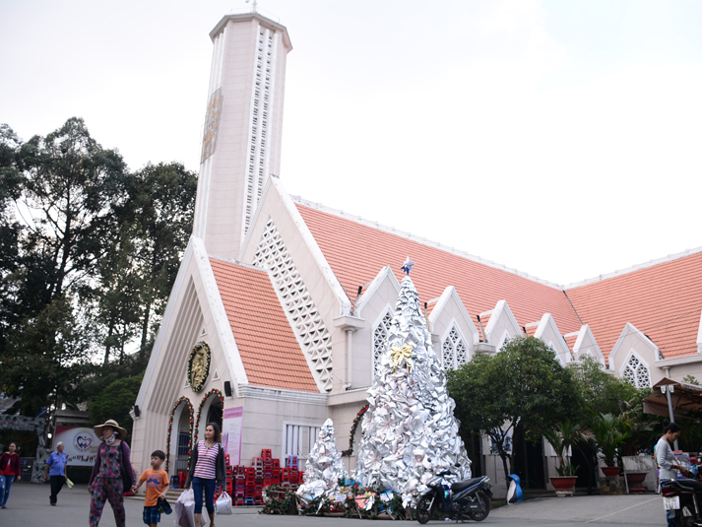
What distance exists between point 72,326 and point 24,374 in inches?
130

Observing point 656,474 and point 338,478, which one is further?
point 656,474

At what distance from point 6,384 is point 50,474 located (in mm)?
20827

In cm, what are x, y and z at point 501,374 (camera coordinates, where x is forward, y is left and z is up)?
(1771, -435, -321)

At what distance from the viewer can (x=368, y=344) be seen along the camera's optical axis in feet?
66.4

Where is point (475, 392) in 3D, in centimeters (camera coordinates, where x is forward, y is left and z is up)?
(1769, -358, -372)

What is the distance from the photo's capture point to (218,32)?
38949 mm

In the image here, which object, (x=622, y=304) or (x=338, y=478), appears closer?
(x=338, y=478)

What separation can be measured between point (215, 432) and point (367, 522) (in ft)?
14.9

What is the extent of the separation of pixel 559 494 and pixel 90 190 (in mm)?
34406

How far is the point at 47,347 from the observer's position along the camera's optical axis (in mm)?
32949

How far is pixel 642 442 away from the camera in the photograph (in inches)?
821

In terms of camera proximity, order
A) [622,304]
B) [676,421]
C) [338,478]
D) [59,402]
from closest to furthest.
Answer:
[338,478] → [676,421] → [622,304] → [59,402]

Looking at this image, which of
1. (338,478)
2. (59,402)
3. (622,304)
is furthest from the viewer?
(59,402)

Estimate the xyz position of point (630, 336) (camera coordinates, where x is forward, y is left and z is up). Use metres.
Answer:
(27.23, -12.45, -3.24)

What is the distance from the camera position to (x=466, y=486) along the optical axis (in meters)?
12.6

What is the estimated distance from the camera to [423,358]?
1549cm

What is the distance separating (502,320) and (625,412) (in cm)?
574

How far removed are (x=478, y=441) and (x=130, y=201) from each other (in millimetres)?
30183

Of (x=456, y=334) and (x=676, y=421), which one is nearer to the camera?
(x=676, y=421)

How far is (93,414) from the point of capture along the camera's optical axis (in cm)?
3173

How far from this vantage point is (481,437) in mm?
21228

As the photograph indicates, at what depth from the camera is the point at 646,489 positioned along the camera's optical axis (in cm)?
2023
